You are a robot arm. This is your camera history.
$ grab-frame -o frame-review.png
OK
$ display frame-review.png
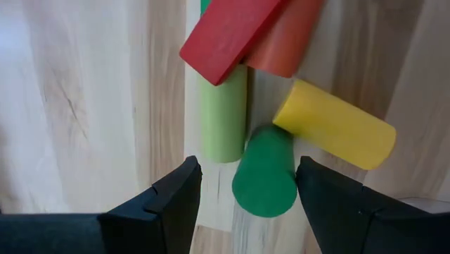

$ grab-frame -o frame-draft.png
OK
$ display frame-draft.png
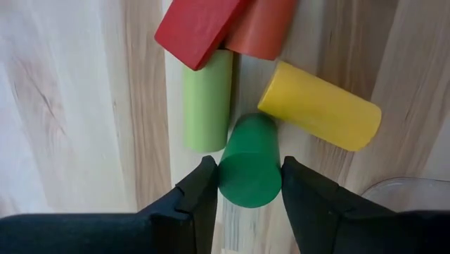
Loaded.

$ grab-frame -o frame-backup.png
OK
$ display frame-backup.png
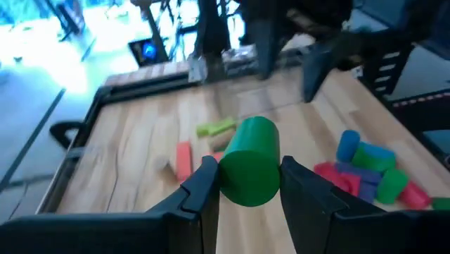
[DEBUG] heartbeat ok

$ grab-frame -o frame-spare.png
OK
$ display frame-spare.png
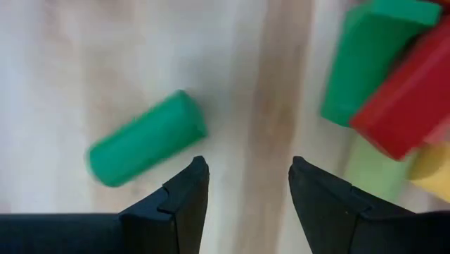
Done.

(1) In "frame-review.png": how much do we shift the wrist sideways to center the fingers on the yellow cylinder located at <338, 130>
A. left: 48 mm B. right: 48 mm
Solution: B. right: 48 mm
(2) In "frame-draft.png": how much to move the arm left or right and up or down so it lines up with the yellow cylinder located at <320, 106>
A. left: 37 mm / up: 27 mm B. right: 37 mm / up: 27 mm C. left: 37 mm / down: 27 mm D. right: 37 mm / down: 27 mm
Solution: B. right: 37 mm / up: 27 mm
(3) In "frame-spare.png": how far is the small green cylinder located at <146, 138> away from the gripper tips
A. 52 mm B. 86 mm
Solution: A. 52 mm
